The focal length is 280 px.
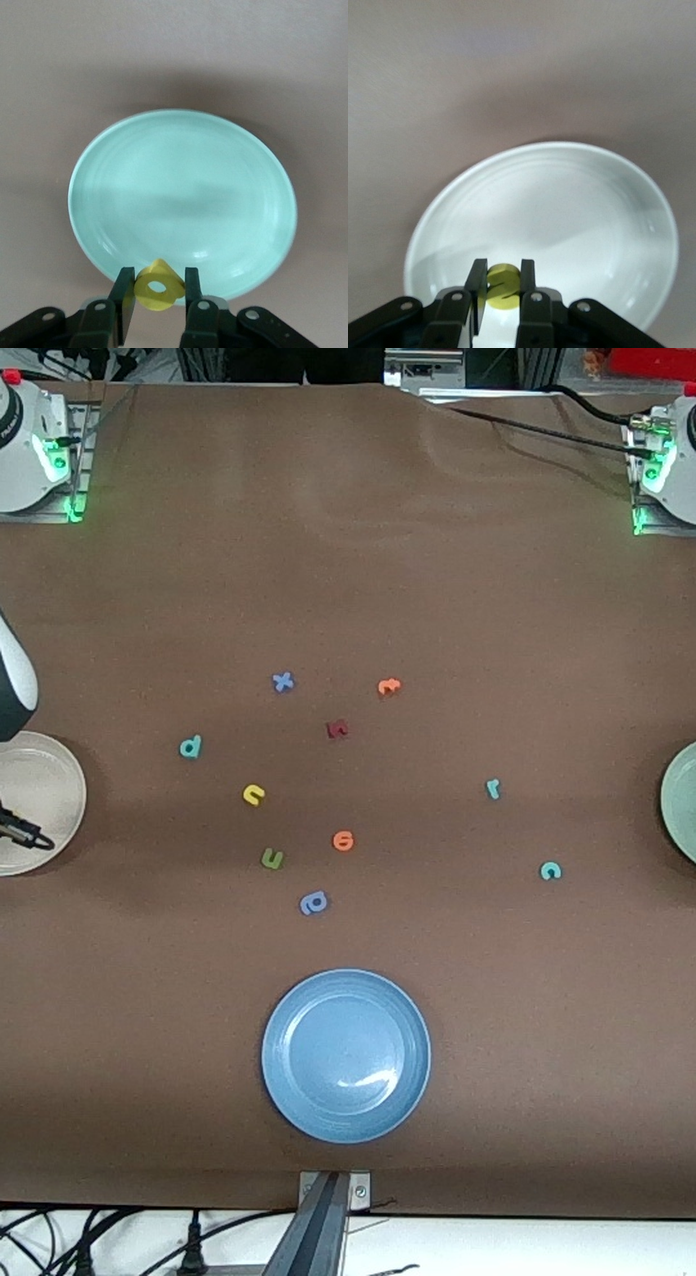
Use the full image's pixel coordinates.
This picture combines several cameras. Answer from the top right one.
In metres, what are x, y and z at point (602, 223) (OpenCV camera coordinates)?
(0.063, 0.039, 0.218)

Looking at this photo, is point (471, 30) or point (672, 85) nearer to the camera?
point (471, 30)

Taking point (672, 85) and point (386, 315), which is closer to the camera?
point (386, 315)

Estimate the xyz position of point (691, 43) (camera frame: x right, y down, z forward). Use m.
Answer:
(0.119, -0.092, 0.195)

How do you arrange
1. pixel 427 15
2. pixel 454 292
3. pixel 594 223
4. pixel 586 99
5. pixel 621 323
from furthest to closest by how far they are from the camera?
pixel 594 223 → pixel 586 99 → pixel 427 15 → pixel 454 292 → pixel 621 323

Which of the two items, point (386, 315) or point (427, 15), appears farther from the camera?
point (427, 15)

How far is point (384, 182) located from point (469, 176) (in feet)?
0.212

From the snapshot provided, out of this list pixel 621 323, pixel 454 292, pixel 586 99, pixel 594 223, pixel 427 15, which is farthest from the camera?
pixel 594 223

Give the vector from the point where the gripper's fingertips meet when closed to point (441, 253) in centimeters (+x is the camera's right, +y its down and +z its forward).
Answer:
(-4.8, -0.4, 3.6)

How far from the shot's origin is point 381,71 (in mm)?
176

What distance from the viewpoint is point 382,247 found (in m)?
0.209

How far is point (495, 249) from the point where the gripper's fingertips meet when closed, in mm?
49

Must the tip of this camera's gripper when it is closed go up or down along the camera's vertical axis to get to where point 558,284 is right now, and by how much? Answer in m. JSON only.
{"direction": "down", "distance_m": 0.030}

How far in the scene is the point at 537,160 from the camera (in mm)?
189

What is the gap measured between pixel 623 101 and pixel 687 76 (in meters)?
0.050

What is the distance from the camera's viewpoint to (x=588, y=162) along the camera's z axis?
192 millimetres

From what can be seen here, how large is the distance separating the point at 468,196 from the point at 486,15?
0.116 meters

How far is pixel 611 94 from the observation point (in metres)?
0.198

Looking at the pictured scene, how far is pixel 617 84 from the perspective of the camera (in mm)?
196

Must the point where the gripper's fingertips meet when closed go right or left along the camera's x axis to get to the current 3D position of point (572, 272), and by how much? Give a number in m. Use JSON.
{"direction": "right", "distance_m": 0.051}

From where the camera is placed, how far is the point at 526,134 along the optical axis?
0.649ft

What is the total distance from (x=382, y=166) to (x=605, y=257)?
0.599 ft

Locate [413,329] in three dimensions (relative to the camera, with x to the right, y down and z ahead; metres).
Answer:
(-0.041, 0.059, 0.105)

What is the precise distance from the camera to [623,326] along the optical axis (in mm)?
98

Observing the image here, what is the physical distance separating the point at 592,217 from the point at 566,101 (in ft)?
0.291

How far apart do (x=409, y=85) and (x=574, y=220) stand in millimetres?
150

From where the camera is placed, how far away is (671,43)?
0.193 m
